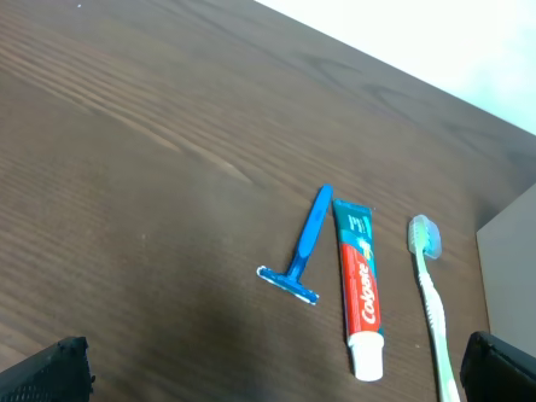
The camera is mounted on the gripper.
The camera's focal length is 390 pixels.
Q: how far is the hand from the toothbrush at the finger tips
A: approximately 26.4 centimetres
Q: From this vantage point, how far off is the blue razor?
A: approximately 26.1 centimetres
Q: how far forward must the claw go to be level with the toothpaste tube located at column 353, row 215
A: approximately 21.4 centimetres
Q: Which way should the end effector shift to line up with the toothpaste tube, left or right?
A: right
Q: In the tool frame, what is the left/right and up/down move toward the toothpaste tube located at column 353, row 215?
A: right by 6.8 centimetres and down by 6.5 centimetres
